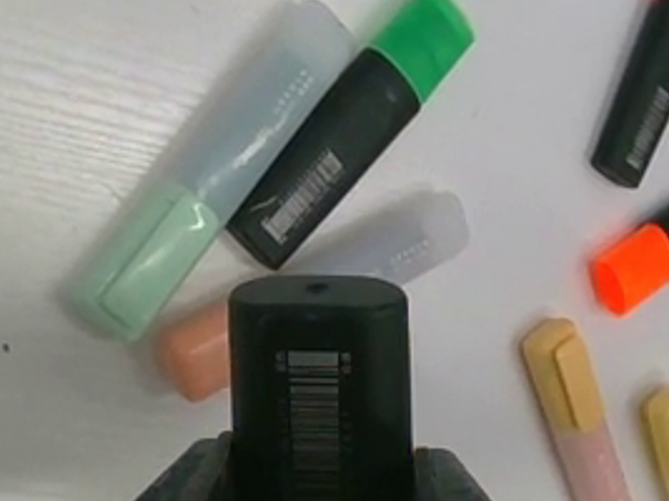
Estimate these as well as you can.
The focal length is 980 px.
Can you tell how far point [241, 387] is from the camera? Round it. Spell it out.
five inches
Can you tell how far point [78, 101] is from the camera? Round it. Spell it out.
eleven inches
Can you tell how far point [68, 354] is from the camera? Round it. Spell it out.
eleven inches
Can you tell how far point [437, 134] is from the camera? Round it. Spell it out.
fourteen inches
Can you tell how far point [146, 229] is from the camera? Round it. Spell it out.
eleven inches
Can you tell how far point [289, 489] is from the camera? Round it. Spell it out.
five inches
Please tell me the depth of point [316, 23] as seen from the camera. Round it. Spell it out.
twelve inches
Give me the direct distance from point [241, 387] to point [146, 229]. Round it. Spell it out.
six inches
